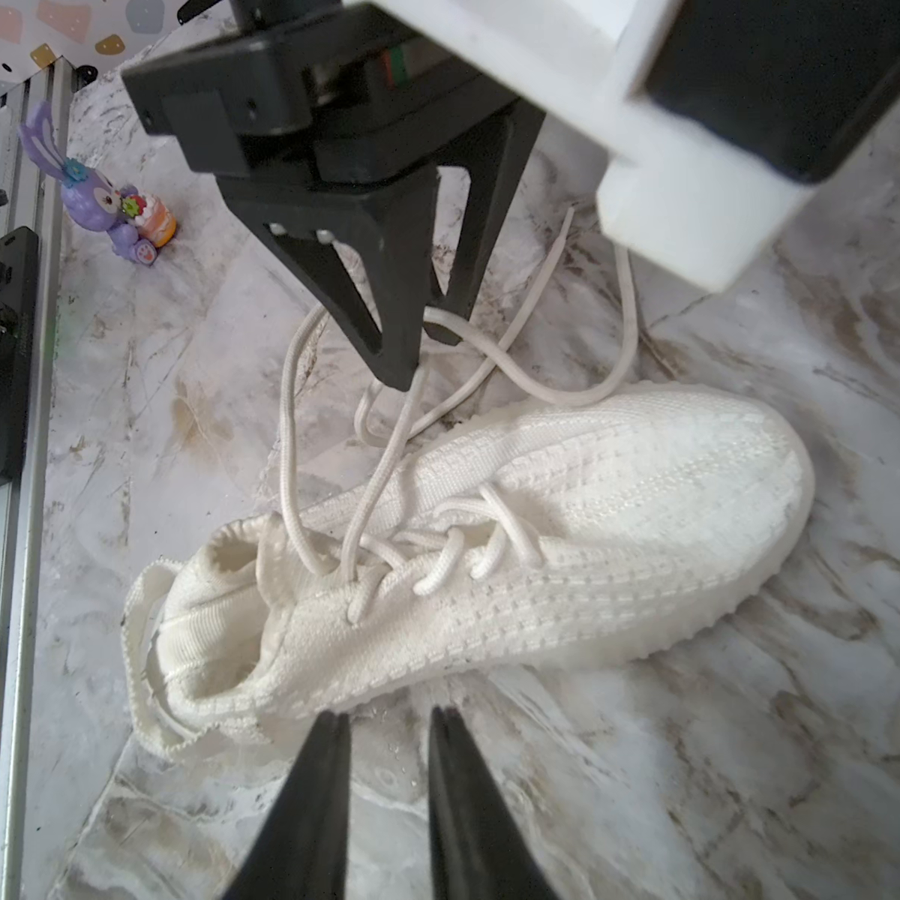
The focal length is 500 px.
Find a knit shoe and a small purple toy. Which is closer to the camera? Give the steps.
Knit shoe: pixel (567, 535), depth: about 16.4 cm
Small purple toy: pixel (132, 217), depth: about 32.0 cm
Comparison: 16.4 < 32.0
Closer to the camera: knit shoe
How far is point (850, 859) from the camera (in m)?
0.144
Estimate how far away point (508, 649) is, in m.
0.159
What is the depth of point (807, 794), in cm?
15.1
